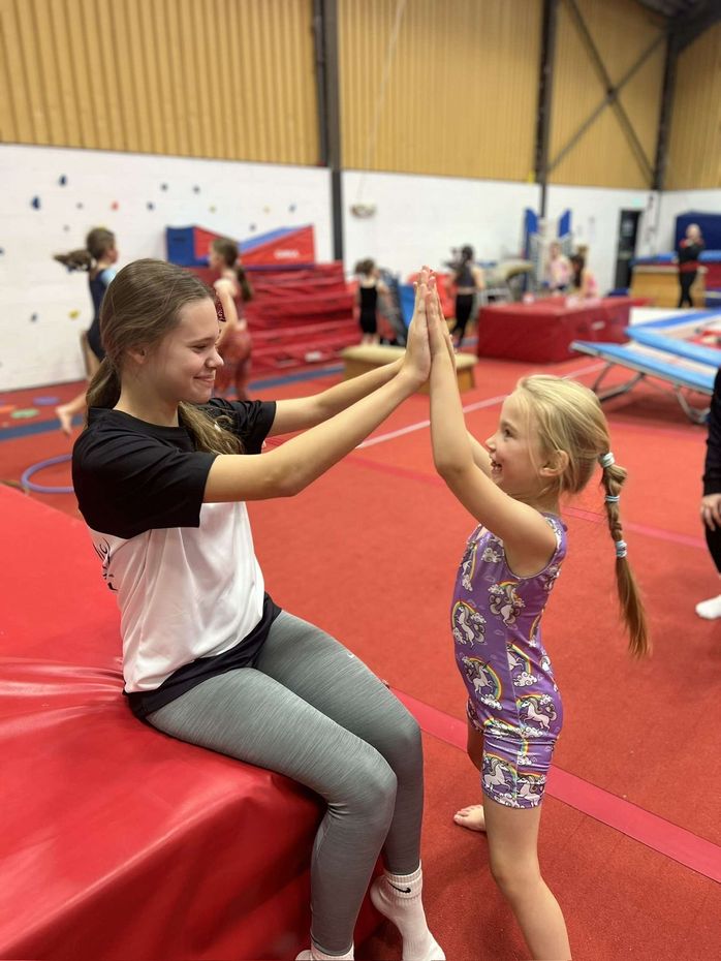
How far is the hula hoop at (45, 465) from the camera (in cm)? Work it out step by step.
Endpoints: (19, 486), (71, 486)
Real size ≈ 34.5 cm
Size in the image = 71 − 19 = 52 px
Focal length ≈ 700 px
Depth = focal length × real size / size in the image = 700 × 34.5 / 52 = 464.4 cm
